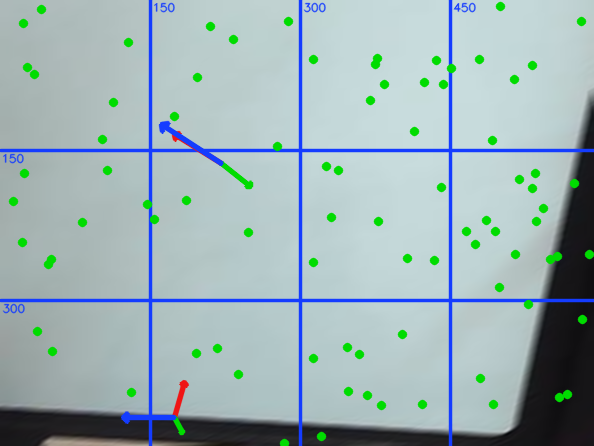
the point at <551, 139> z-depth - 30.1 cm.
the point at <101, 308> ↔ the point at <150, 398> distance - 5.1 cm.
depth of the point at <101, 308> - 35.9 cm.
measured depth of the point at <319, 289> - 34.6 cm.
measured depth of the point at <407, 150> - 30.9 cm.
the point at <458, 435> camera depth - 38.3 cm.
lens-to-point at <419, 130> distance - 30.4 cm.
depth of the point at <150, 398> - 38.3 cm.
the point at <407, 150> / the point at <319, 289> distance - 7.2 cm.
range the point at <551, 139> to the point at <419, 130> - 4.9 cm.
